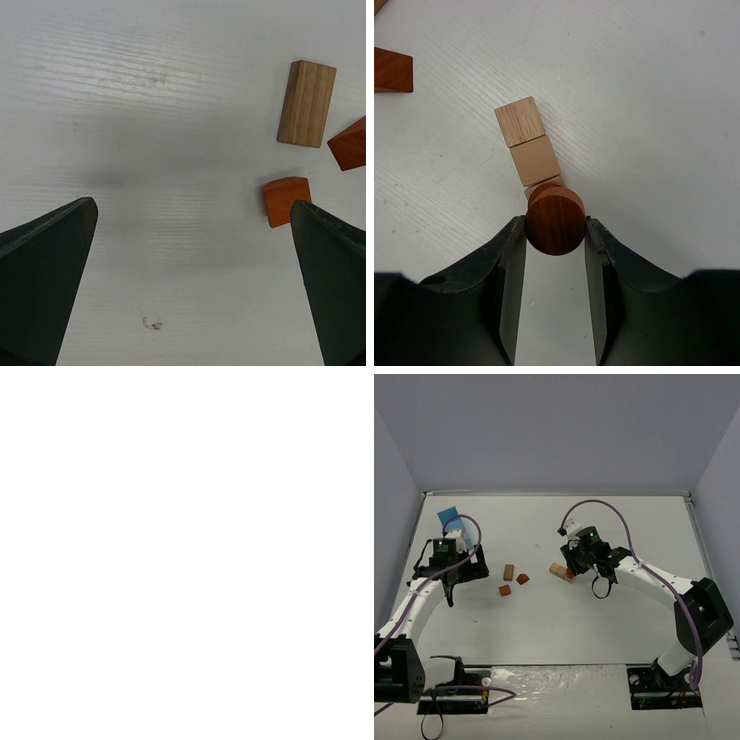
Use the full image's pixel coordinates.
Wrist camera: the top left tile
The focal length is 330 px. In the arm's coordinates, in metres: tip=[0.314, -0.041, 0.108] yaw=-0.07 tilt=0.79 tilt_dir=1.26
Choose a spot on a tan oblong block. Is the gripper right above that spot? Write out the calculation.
Tan oblong block: pixel (307, 103)
Spot straight below the gripper: (168, 176)
Error right in the picture ≈ 0.098 m
Error up in the picture ≈ 0.052 m
Picture right, in the arm's axes = (cos(yaw), sin(yaw)) = (cos(-0.07), sin(-0.07)) = (0.998, -0.070)
Picture up, in the arm's axes = (-sin(yaw), cos(yaw)) = (0.070, 0.998)
Move = error right × picture right + error up × picture up = 0.098 × (0.998, -0.070) + 0.052 × (0.070, 0.998) = (0.101, 0.045) m
Goal = tip + move = (0.314, -0.041) + (0.101, 0.045) = (0.415, 0.004) m
Distance to move = √(0.101² + 0.045²) = 0.111 m
Lined up (within 0.02 m)? 0.111 ≥ 0.02, so no
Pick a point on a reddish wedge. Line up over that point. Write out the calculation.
Reddish wedge: pixel (354, 143)
Spot straight below the gripper: (168, 176)
Error right in the picture ≈ 0.141 m
Error up in the picture ≈ 0.023 m
Picture right, in the arm's axes = (cos(yaw), sin(yaw)) = (cos(-0.07), sin(-0.07)) = (0.998, -0.070)
Picture up, in the arm's axes = (-sin(yaw), cos(yaw)) = (0.070, 0.998)
Move = error right × picture right + error up × picture up = 0.141 × (0.998, -0.070) + 0.023 × (0.070, 0.998) = (0.142, 0.013) m
Goal = tip + move = (0.314, -0.041) + (0.142, 0.013) = (0.456, -0.028) m
Distance to move = √(0.142² + 0.013²) = 0.143 m
Lined up before the move (within 0.02 m)? 0.143 ≥ 0.02, so no
